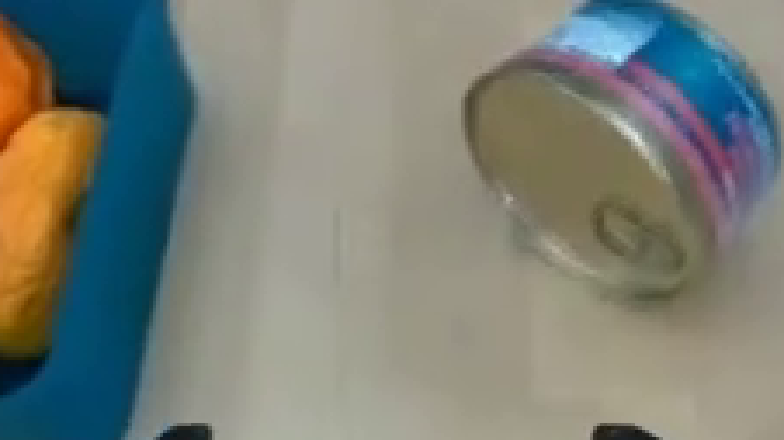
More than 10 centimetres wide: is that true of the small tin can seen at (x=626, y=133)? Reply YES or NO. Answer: NO
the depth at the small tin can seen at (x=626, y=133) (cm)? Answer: 29.8 centimetres
